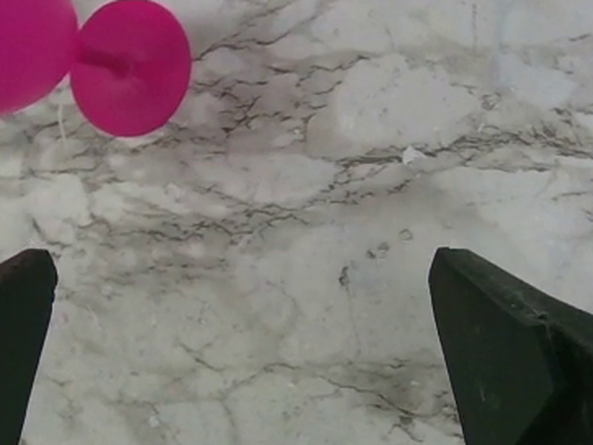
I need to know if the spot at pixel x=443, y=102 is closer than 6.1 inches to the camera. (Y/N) N
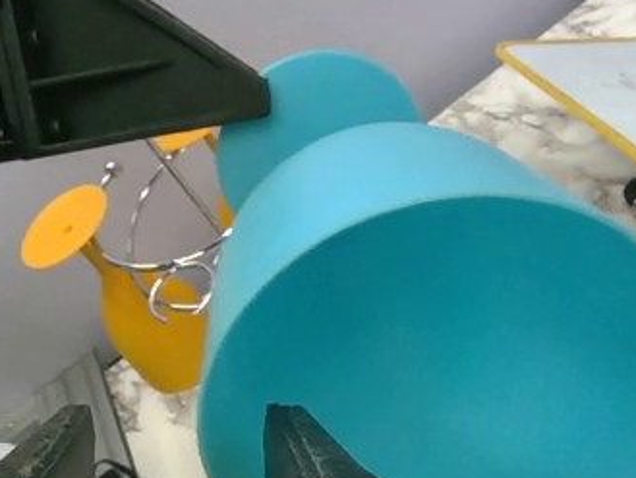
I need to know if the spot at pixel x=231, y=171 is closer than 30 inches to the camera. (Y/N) Y
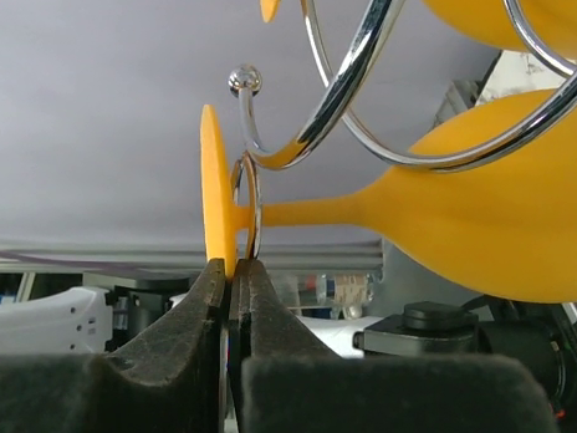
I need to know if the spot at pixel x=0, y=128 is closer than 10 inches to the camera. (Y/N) N
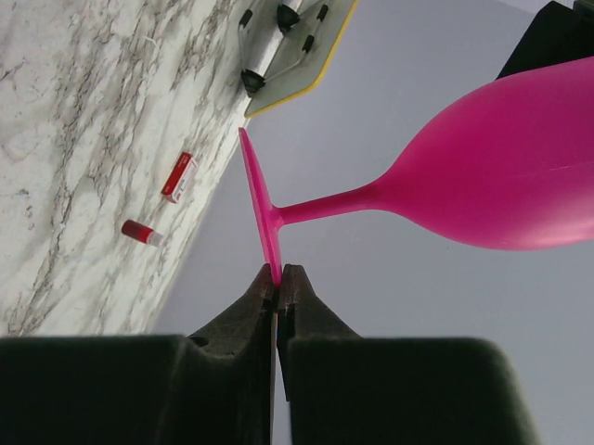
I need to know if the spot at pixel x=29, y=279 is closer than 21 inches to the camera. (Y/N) Y
